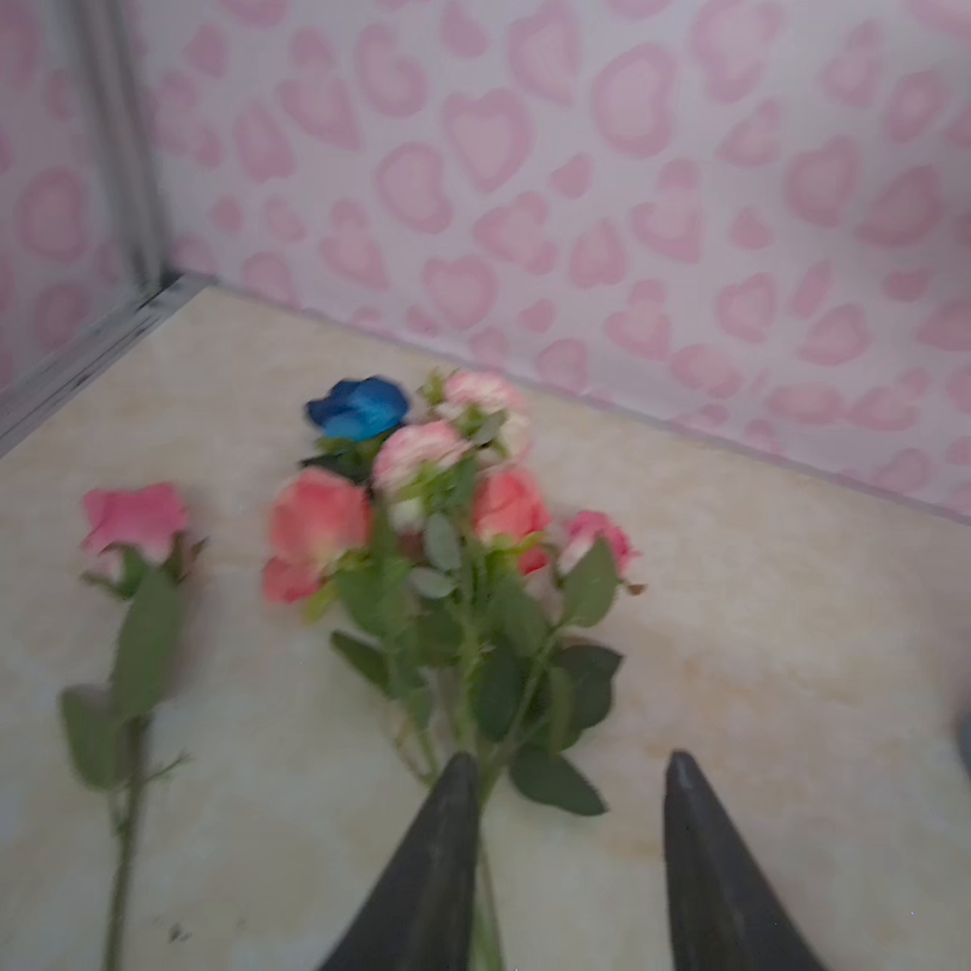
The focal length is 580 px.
1. Within the frame, could more equal-width items be lined up side by side to the right of the pink rose seen at (322, 511) than to its left?
yes
2. When laying out callouts, which side of the pink rose seen at (322, 511), left or right, is farther from the gripper?
left
3. Quick one, camera's view: which side of the deep blue bloom is closer to the gripper, left or right?
right
4. If the gripper closed right now aiming at the deep blue bloom, on which side of the deep blue bloom, from the camera's view, would the gripper close, left or right?
right
